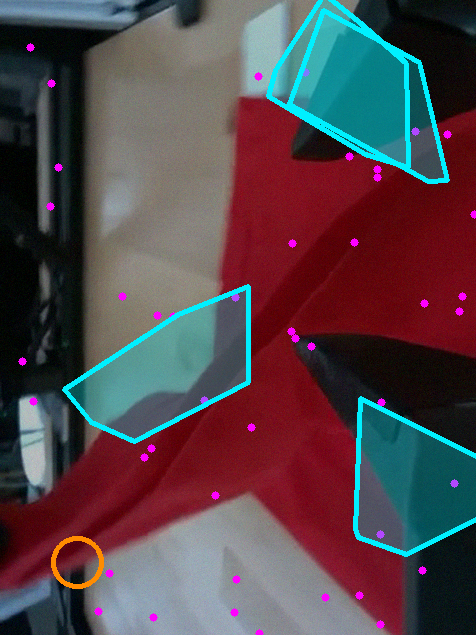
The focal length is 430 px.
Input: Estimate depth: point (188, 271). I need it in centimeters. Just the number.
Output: 31.6
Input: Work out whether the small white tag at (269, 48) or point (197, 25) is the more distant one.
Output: point (197, 25)
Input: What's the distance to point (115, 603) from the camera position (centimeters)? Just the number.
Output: 52.3
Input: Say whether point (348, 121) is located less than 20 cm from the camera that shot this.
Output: yes
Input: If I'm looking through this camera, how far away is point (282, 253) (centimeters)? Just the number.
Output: 23.5
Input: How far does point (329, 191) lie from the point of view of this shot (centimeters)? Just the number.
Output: 20.4
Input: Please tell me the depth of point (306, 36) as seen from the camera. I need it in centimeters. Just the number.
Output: 20.5
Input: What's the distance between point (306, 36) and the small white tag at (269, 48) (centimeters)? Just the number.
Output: 2.8
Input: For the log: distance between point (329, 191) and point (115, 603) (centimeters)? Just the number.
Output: 54.3
